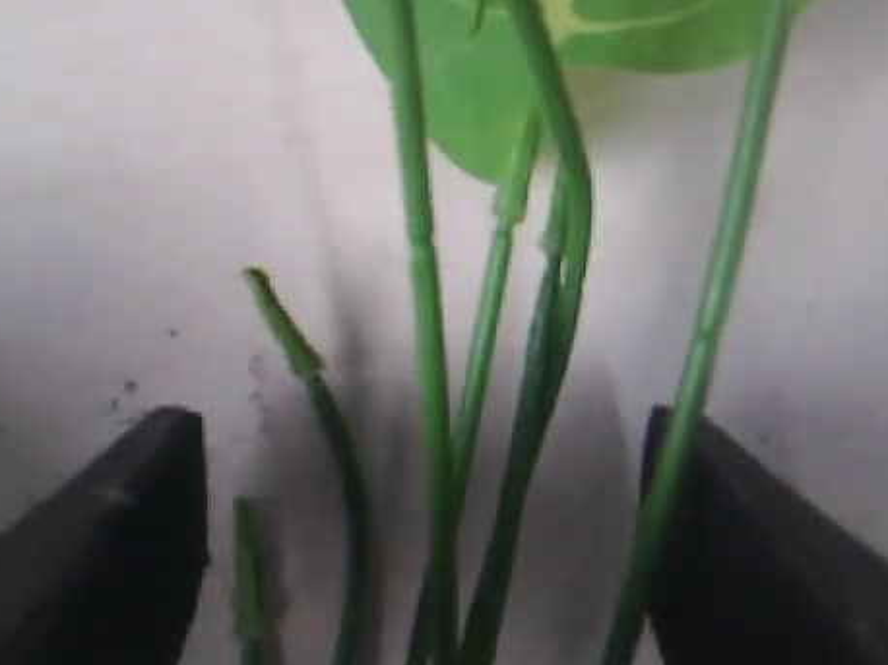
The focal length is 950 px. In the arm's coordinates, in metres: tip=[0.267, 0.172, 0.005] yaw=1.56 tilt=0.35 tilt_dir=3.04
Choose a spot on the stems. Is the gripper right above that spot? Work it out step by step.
Stems: at (431, 379)
Going straight down, the gripper lands at: (421, 439)
Gap right in the image ≈ 0.001 m
Gap up in the image ≈ 0.008 m
Image right, in the arm's axes = (cos(yaw), sin(yaw)) = (cos(1.56), sin(1.56)) = (0.011, 1.000)
Image up, in the arm's axes = (-sin(yaw), cos(yaw)) = (-1.000, 0.011)
Move = gap right × image right + gap up × image up = 0.001 × (0.011, 1.000) + 0.008 × (-1.000, 0.011) = (-0.008, 0.001) m
Goal = tip + move = (0.267, 0.172) + (-0.008, 0.001) = (0.259, 0.173) m
Distance to move = √((-0.008)² + 0.001²) = 0.008 m
Lined up (within 0.02 m)? 0.008 < 0.02, so yes
